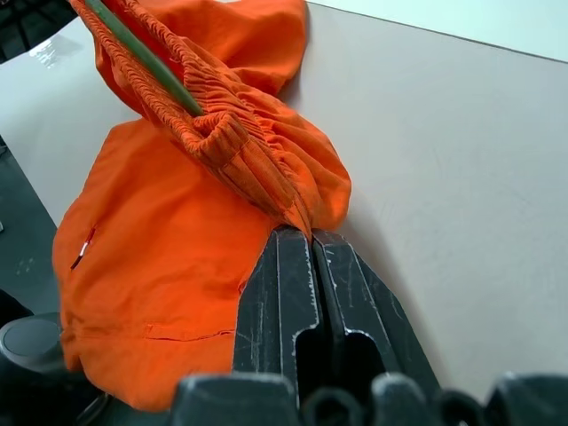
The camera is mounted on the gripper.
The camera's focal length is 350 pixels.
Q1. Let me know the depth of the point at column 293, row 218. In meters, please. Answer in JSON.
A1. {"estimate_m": 0.087}

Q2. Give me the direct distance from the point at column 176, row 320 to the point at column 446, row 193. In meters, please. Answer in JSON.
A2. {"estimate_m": 0.174}

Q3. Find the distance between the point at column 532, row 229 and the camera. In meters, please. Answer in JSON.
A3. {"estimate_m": 0.192}

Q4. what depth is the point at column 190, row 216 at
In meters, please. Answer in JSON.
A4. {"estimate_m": 0.223}

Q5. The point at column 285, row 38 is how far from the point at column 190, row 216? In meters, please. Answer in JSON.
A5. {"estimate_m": 0.194}

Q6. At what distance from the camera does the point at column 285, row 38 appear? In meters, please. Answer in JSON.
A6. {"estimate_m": 0.317}

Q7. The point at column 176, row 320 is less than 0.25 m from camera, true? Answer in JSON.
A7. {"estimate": true}

